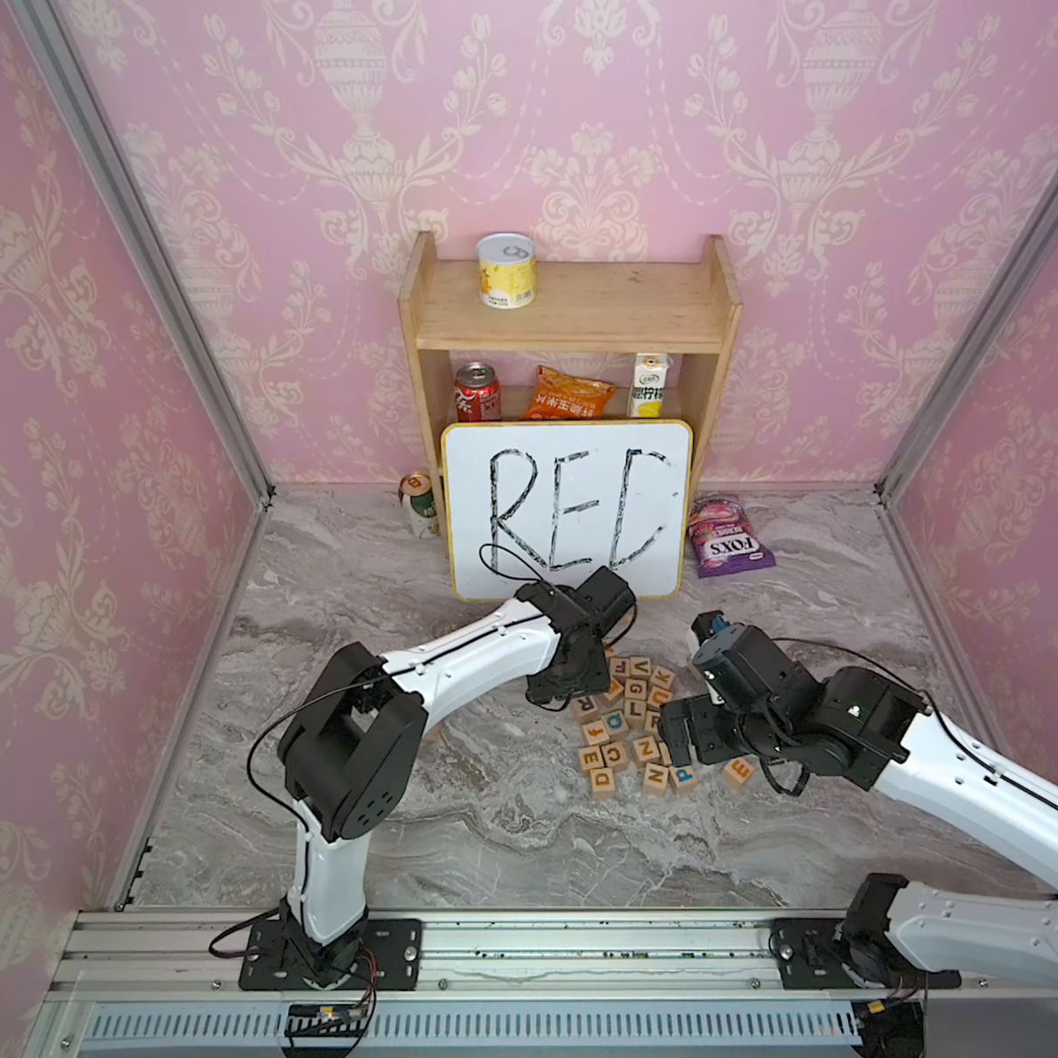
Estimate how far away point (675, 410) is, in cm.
104.3
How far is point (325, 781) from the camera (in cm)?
49.6
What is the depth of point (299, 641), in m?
1.02
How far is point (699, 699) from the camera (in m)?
0.67
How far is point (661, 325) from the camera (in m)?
0.81
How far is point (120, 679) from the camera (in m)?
0.86
